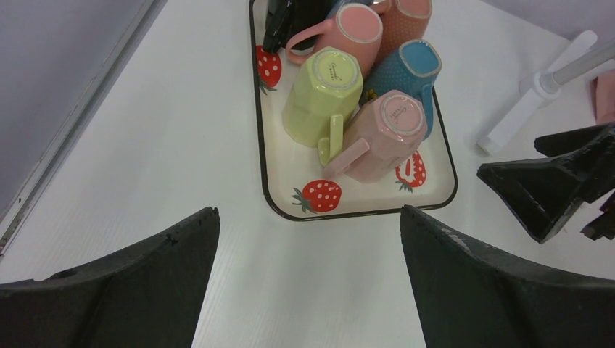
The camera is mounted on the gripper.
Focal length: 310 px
### what's the forward distance to the pale pink mug at (349, 32) from the fingertips along the approach axis
Answer in meters.
~0.26 metres.

### How far must the end effector move forward until its tips are level with the blue mug at (406, 72)? Answer in meters.
~0.23 metres.

### The black mug at (293, 14) on the left side of the tool? Write 1 for yes and 0 for no.
1

### With respect to the gripper, is the pale pink mug at (349, 32) located on the left or on the right?
Right.

### Along the approach direction, how far must the gripper still advance to reach the yellow-green mug at (327, 86)? Answer in meters.
~0.19 metres.

### Left or right: which way must the jaws travel to line up with the blue mug at (406, 72)?
Right.

